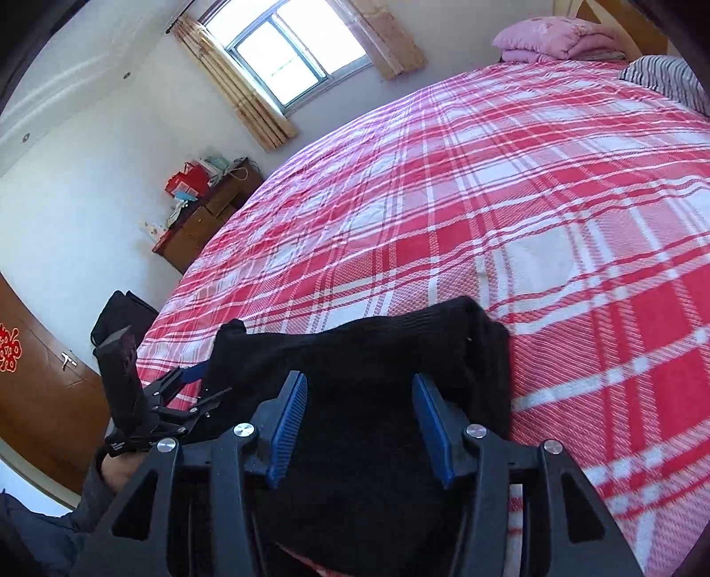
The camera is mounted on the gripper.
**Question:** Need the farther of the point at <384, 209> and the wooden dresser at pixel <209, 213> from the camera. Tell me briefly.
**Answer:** The wooden dresser at pixel <209, 213> is farther.

